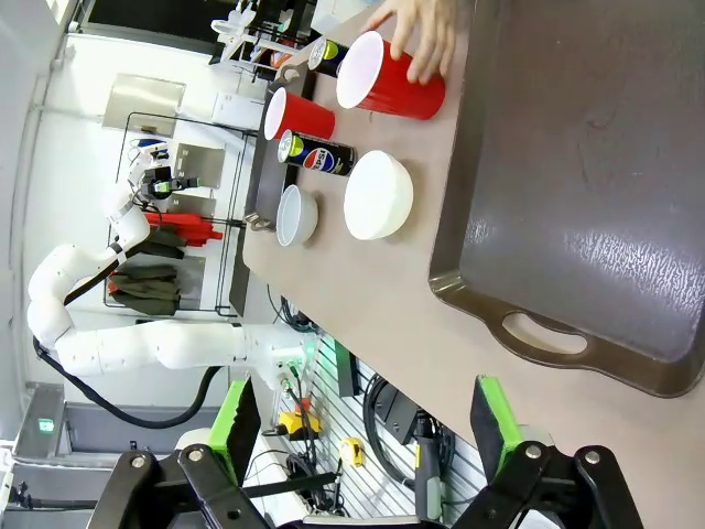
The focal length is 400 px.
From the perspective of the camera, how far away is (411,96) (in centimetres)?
42.4

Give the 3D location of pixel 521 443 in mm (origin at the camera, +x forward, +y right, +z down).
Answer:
(95, 44, 46)

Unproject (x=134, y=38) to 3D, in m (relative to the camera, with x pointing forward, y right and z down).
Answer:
(3.210, -2.336, -2.464)

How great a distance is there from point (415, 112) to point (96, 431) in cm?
535.5

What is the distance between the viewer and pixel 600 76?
26.7 cm

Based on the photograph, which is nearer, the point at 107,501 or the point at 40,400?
the point at 107,501

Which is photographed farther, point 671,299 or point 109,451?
point 109,451

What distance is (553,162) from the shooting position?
12.37 inches

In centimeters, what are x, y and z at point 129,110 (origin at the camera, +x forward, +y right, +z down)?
(344.0, -237.1, -168.7)

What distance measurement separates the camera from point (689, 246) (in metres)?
0.210

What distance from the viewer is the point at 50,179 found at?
3.268 m

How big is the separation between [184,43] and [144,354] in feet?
12.858

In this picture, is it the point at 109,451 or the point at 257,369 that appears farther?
the point at 109,451

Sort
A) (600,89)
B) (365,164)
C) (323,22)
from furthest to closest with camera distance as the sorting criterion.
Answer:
(323,22) > (365,164) > (600,89)

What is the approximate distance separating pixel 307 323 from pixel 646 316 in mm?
854

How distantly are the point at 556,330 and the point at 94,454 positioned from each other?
5601 millimetres

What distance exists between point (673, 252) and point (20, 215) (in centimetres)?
488.9

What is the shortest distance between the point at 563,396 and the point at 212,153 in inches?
165.39

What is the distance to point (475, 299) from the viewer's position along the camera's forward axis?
37.7 cm

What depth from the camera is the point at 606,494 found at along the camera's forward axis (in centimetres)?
7.1

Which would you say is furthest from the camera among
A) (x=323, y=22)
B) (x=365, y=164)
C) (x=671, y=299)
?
(x=323, y=22)

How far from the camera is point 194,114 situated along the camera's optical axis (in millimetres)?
3735

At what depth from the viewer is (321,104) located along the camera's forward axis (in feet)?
2.486
